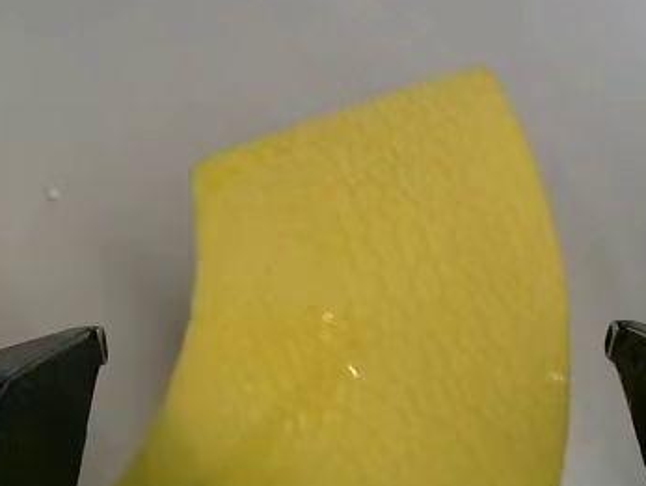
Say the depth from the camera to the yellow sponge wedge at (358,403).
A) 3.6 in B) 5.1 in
A
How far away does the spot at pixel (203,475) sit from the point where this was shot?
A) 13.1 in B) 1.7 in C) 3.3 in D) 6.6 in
C
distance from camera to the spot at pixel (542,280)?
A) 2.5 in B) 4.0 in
B
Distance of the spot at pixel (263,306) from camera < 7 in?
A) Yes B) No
A
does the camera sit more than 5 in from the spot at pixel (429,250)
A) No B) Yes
A
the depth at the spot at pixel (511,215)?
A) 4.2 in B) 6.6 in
A
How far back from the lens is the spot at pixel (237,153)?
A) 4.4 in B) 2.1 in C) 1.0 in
A
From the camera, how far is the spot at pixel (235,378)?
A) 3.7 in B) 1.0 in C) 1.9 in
A
